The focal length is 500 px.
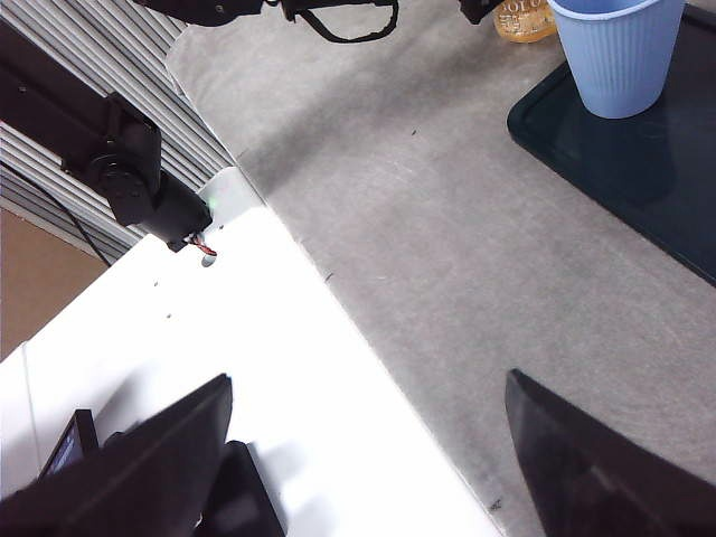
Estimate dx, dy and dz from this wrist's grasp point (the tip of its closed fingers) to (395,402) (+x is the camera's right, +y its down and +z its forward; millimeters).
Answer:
(20, 69, 243)

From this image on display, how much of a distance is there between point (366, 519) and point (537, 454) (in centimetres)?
27.3

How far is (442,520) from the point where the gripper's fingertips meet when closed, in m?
0.238

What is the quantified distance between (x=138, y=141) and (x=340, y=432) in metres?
0.303

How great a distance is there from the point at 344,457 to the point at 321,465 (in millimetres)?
19

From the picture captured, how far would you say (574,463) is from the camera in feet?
0.289

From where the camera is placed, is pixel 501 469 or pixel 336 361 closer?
pixel 501 469

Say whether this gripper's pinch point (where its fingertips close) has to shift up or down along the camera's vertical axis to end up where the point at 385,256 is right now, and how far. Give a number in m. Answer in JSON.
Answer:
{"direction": "up", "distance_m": 0.038}

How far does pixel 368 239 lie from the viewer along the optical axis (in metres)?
0.442

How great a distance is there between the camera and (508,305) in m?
0.359

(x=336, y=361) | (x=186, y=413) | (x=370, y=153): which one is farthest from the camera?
(x=370, y=153)

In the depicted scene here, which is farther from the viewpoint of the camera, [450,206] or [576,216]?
[450,206]

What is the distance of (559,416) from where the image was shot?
9.6cm

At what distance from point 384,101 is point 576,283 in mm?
274

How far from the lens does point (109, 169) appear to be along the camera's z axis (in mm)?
428

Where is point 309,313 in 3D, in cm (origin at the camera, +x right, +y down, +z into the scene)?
(-5.0, 4.1, 43.6)

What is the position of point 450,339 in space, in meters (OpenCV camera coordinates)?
(0.061, 0.053, 0.368)

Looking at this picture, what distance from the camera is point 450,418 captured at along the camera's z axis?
34.3 cm

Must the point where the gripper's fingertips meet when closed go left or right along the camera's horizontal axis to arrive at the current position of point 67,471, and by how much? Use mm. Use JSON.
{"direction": "left", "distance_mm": 48}

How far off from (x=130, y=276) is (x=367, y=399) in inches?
13.52

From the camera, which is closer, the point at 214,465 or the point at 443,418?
the point at 214,465

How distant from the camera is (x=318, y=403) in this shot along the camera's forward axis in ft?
1.292

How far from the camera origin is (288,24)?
65.7cm

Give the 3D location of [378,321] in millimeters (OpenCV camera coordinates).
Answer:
(9, 44, 401)

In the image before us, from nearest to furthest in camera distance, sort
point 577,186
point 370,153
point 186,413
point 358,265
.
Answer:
1. point 186,413
2. point 577,186
3. point 358,265
4. point 370,153

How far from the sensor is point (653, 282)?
323 mm

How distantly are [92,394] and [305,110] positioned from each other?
1.225ft
